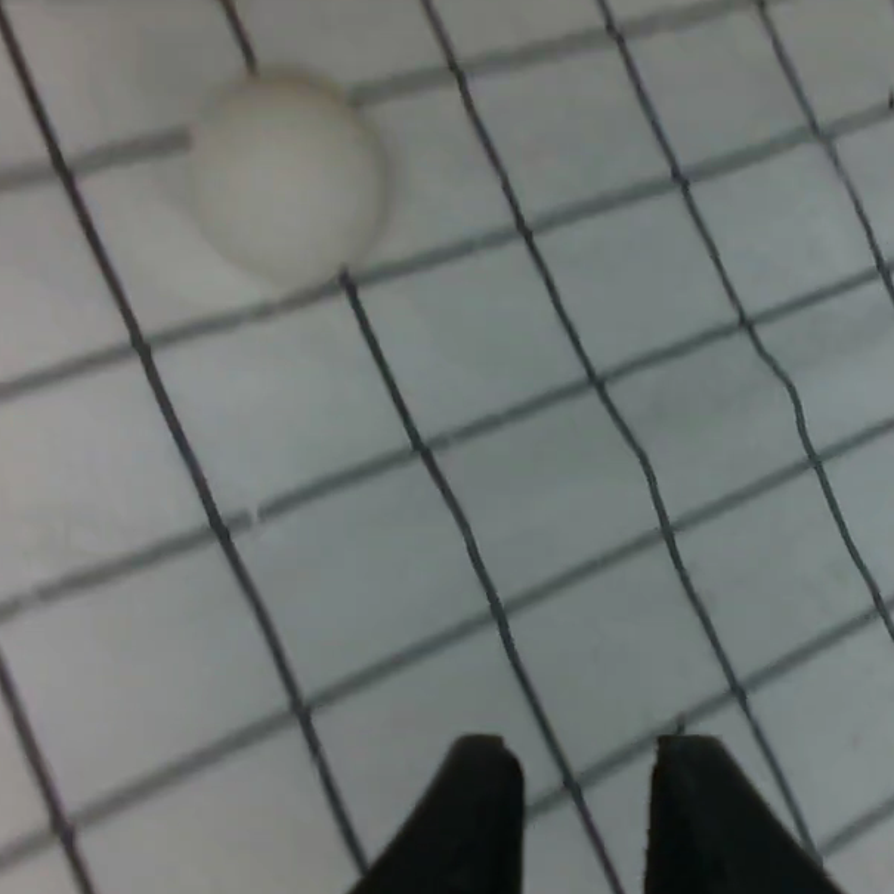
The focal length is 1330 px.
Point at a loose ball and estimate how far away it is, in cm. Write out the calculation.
Pixel: (285, 178)
Endpoints: (232, 84), (342, 271)
Apparent size = √((342 − 232)² + (271 − 84)²) = 217 px
Physical size ≈ 4.4 cm
Distance = focal length × physical size / apparent size = 1330 × 4.4 / 217 = 27.0 cm
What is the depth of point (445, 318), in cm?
31.1
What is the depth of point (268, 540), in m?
0.281
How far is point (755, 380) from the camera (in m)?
0.342
